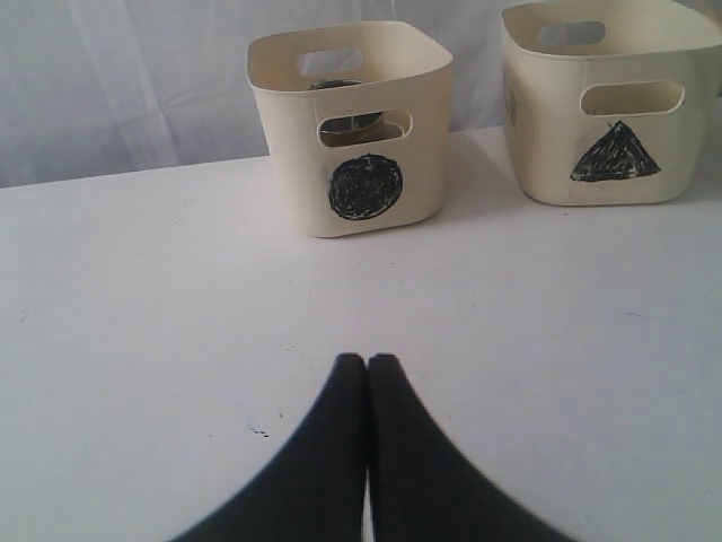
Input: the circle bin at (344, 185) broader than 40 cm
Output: Nope.
